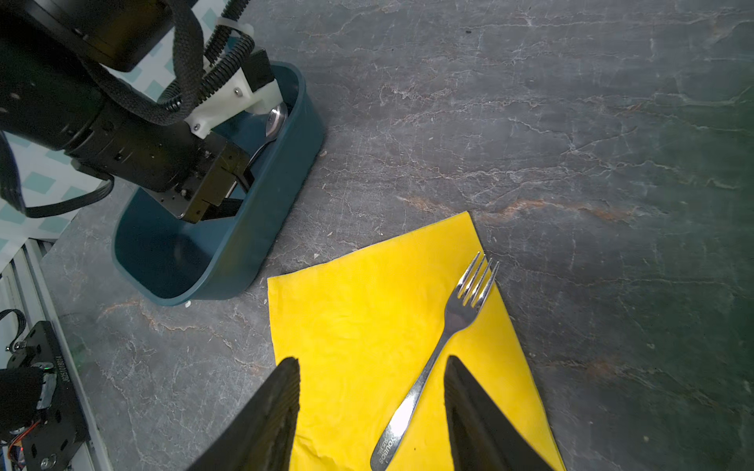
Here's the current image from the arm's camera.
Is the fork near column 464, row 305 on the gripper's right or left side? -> Right.
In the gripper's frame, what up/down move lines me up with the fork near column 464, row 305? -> Down: 5.6 cm.
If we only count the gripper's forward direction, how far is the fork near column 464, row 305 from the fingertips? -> 9.4 cm.
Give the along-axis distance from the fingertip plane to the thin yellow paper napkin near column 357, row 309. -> 11.4 cm.
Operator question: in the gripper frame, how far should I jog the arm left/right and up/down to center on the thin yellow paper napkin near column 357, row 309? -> Left: 0.9 cm, down: 7.8 cm.
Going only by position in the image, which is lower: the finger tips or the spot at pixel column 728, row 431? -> The spot at pixel column 728, row 431.
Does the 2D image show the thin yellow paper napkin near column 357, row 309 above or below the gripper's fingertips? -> Above.
